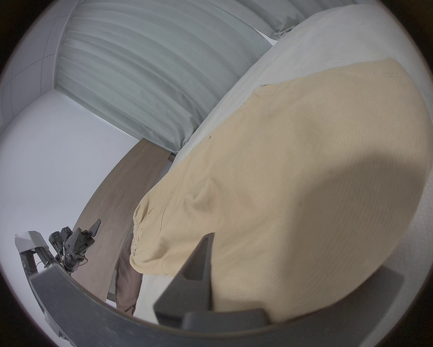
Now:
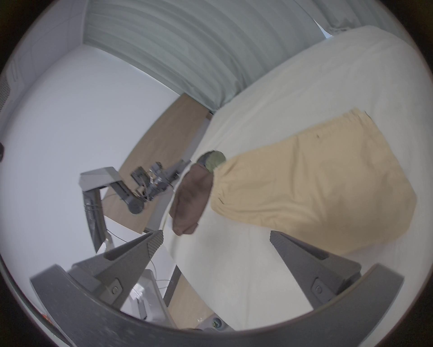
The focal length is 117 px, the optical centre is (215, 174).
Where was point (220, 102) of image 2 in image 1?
[180, 142]
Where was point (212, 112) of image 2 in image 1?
[175, 154]
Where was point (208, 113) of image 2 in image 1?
[170, 156]
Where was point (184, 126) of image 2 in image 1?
[142, 174]
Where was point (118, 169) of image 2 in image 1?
[73, 227]
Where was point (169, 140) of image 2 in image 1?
[126, 191]
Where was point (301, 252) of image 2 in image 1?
on the gripper
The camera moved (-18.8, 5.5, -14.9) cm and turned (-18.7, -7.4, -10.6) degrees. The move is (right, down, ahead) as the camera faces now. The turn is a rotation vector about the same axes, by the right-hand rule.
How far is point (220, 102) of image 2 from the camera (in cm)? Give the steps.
In image 1: (180, 142)
Lens distortion: too large to triangulate
Depth by eye ≈ 124.6 cm
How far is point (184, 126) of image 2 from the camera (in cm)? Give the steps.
In image 1: (142, 174)
Lens distortion: too large to triangulate
Depth by eye ≈ 115.2 cm
